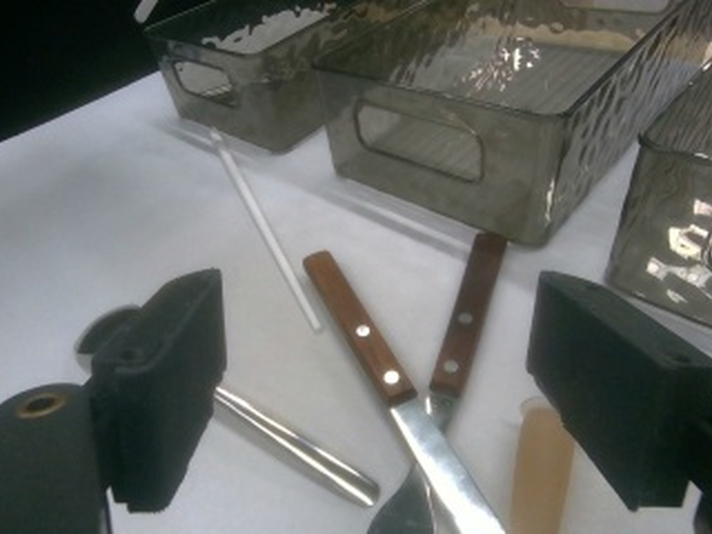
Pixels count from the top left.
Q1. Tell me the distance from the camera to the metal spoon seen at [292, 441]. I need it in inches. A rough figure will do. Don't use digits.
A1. eight inches

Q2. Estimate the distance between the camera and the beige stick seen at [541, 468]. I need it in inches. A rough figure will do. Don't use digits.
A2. six inches

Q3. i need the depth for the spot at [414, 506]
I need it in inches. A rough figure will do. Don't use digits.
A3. seven inches

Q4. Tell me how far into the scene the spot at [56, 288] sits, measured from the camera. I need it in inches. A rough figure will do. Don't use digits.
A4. eleven inches

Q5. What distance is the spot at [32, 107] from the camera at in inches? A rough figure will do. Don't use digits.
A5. thirty-five inches

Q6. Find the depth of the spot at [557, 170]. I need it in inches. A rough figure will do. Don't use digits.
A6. nine inches

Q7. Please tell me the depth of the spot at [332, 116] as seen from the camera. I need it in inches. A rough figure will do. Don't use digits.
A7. twelve inches

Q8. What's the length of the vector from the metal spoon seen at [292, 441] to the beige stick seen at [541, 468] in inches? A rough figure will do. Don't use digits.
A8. four inches

